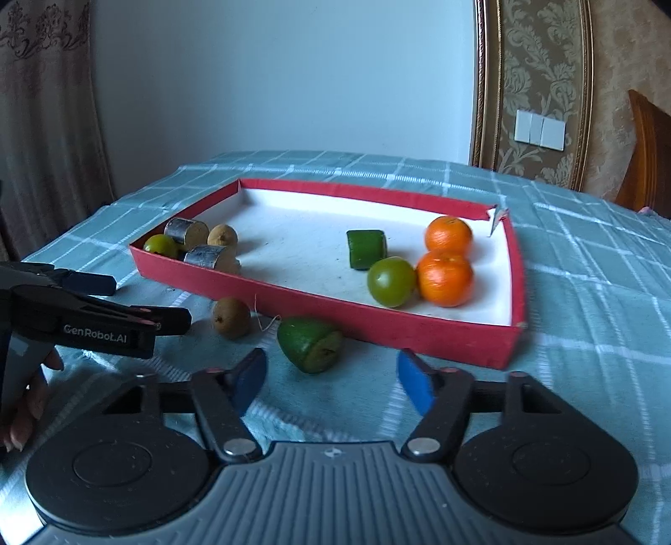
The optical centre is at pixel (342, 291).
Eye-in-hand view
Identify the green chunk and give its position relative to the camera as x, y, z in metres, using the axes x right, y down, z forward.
(0.026, -0.024, 0.244)
